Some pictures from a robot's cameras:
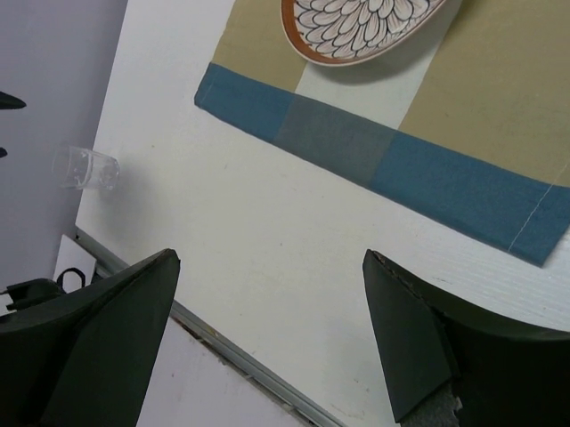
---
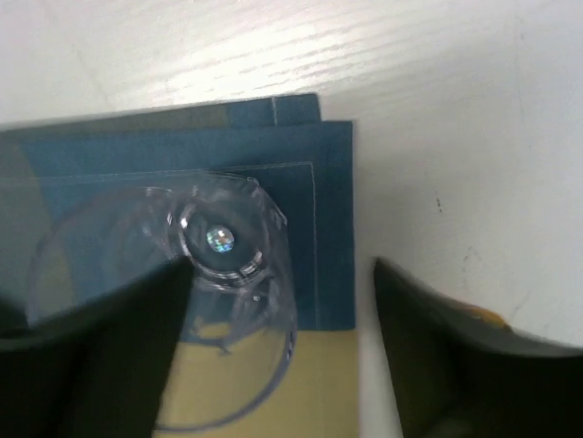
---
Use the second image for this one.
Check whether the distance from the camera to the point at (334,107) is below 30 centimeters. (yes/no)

yes

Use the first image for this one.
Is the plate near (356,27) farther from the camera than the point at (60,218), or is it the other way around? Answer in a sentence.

That's the point at (60,218).

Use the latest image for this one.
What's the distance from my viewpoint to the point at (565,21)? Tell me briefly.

About 16.9 centimeters.

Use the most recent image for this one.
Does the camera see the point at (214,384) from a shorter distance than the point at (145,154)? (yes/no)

no

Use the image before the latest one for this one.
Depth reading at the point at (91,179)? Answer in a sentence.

Its depth is about 63.1 centimeters.

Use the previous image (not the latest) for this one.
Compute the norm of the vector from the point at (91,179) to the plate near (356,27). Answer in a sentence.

I'd say 52.3 centimeters.

